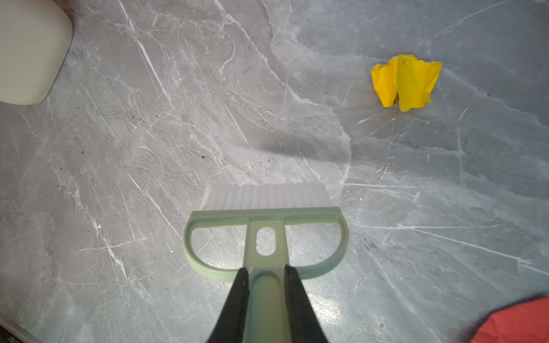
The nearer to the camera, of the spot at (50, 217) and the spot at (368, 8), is the spot at (368, 8).
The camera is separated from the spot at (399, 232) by 20 cm.
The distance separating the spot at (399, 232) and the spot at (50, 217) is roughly 52 cm.
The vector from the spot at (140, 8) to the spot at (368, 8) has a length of 33 cm.
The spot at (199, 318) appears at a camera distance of 25 cm.
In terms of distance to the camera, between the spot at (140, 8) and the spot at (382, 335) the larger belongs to the spot at (140, 8).
